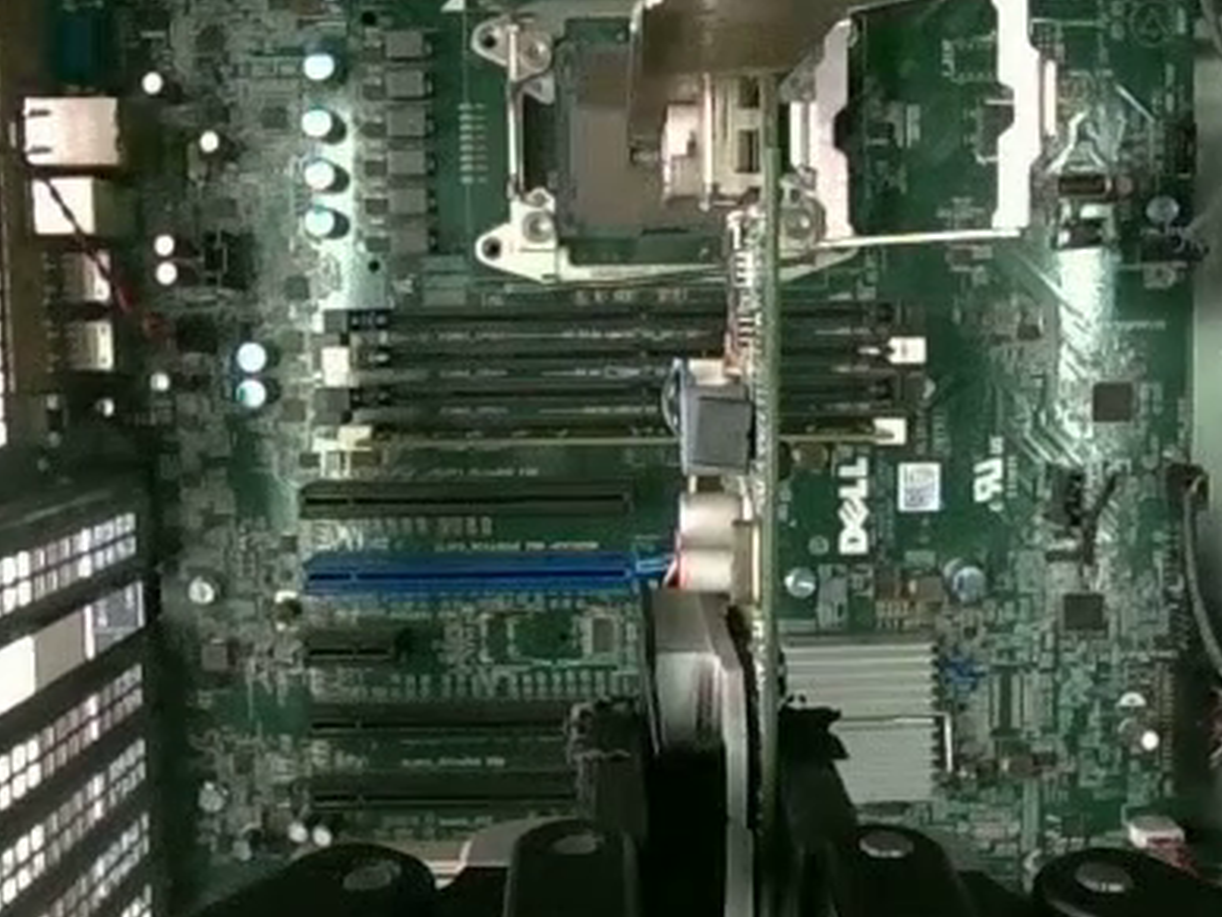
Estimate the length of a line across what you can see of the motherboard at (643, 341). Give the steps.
True size ≈ 30.0 cm
Opposite edges: (63, 353), (1184, 331)
Size in the image = √((1184 - 63)² + (353 - 331)²) = 1121 px
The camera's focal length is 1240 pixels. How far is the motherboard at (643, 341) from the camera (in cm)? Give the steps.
Depth = focal length · true size / size in the image = 1240 · 30.0 / 1121 = 33.2 cm
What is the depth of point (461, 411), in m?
0.34
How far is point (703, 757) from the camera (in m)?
0.14
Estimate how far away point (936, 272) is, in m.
0.34
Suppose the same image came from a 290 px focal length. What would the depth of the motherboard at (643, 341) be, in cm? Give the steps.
Depth = focal length · true size / size in the image = 290 · 30.0 / 1121 = 7.8 cm
